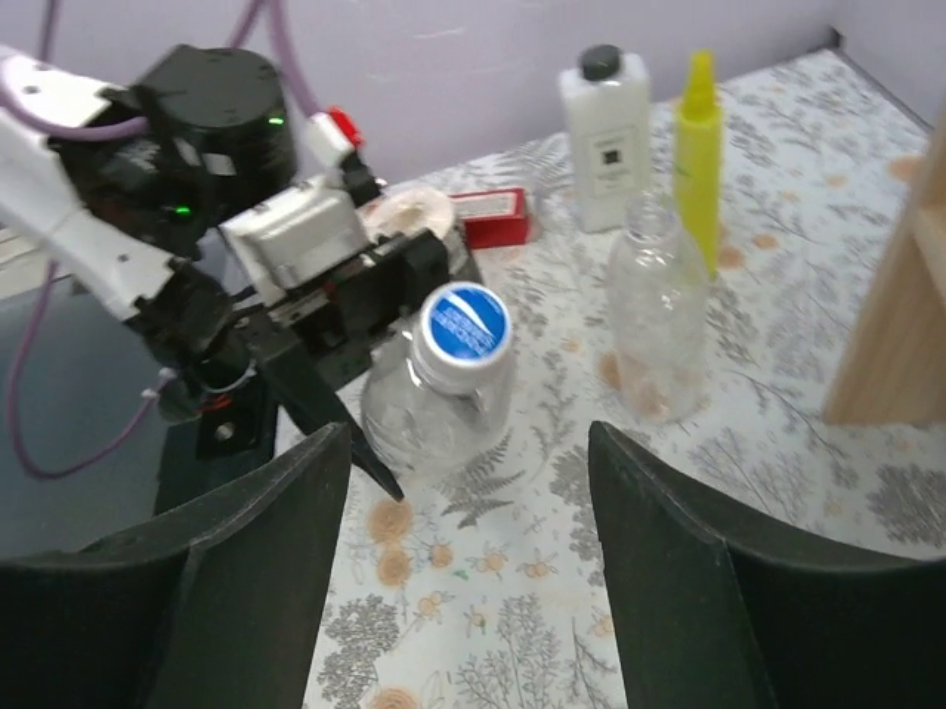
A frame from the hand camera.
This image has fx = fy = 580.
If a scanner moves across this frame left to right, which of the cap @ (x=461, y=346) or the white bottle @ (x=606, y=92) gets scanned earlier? the cap
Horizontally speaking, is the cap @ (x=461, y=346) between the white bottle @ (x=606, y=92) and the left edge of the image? yes
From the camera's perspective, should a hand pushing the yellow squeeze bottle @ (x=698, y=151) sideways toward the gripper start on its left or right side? right
